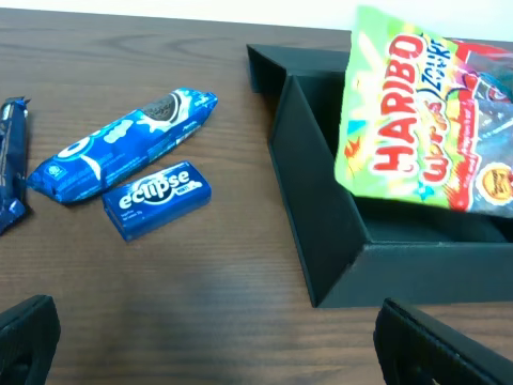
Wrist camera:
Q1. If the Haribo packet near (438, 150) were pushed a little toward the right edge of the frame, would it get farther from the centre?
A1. Yes

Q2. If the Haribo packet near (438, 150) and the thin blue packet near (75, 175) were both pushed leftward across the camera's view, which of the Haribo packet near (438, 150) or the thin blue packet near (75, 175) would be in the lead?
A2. The thin blue packet

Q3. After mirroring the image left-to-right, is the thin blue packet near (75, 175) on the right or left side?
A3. Right

